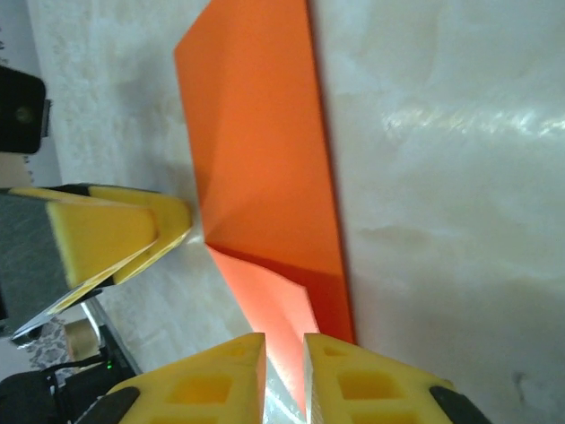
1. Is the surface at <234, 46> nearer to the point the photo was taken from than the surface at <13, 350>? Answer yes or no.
Yes
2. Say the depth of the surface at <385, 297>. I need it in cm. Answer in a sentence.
The picture puts the surface at <385, 297> at a depth of 10.2 cm.
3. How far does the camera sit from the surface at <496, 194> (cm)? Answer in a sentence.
The range from the camera to the surface at <496, 194> is 7.4 cm.
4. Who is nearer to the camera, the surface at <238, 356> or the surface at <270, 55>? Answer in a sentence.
In the depth comparison of the surface at <238, 356> and the surface at <270, 55>, the closer one is the surface at <238, 356>.
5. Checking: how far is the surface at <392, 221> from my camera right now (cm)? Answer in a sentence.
The picture puts the surface at <392, 221> at a depth of 9.6 cm.
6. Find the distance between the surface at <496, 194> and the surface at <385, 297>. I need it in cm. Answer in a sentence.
The real-world distance between the surface at <496, 194> and the surface at <385, 297> is approximately 4.3 cm.
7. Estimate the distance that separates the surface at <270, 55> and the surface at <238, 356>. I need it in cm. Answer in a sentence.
The estimated distance from the surface at <238, 356> to the surface at <270, 55> is 9.4 cm.
